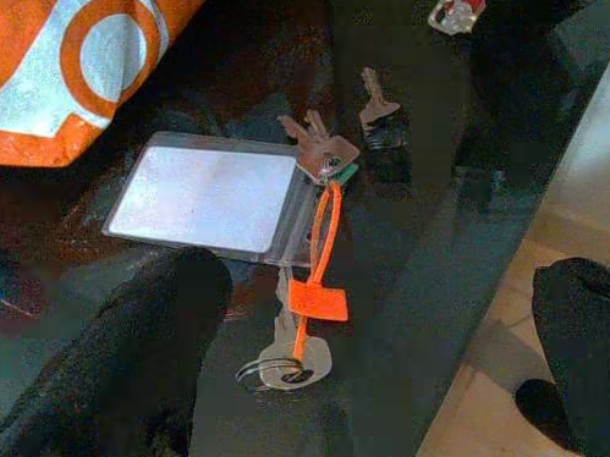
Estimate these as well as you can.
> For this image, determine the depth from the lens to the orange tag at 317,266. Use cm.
20.5 cm.
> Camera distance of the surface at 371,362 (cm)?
19.3 cm.
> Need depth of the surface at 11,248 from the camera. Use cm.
26.1 cm.
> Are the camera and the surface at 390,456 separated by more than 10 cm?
Yes.
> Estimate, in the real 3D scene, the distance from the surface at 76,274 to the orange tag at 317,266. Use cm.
12.0 cm.
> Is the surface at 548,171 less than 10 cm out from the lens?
No.
